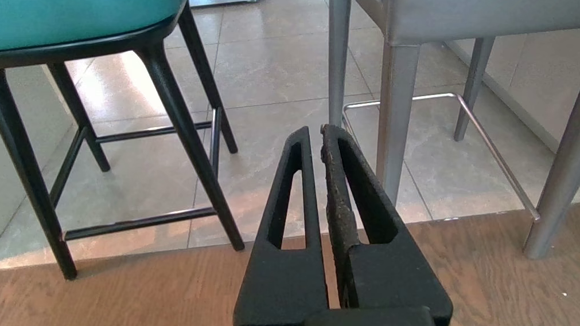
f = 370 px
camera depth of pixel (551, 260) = 32.1 in
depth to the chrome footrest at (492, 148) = 35.2 in
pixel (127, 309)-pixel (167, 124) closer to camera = pixel (127, 309)
